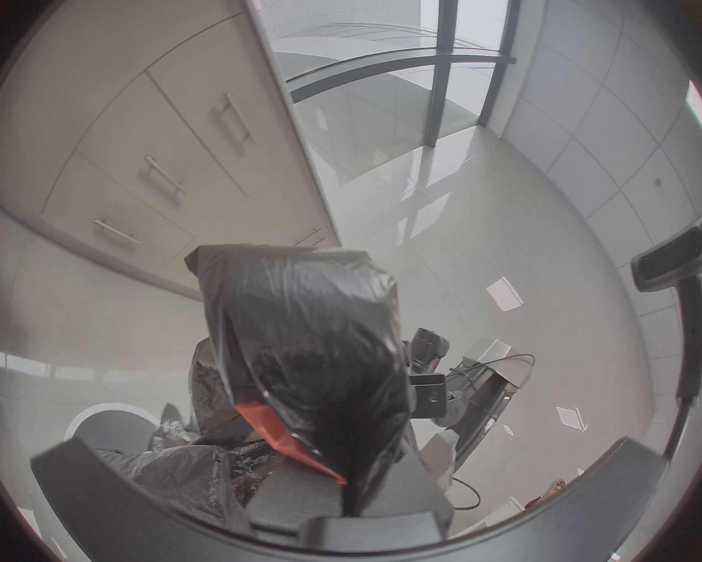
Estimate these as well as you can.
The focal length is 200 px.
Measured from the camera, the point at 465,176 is 142.4 cm away.
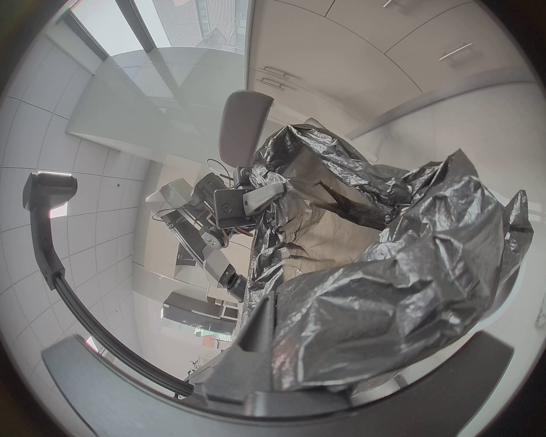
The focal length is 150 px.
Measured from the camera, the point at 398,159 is 51.8 cm away.
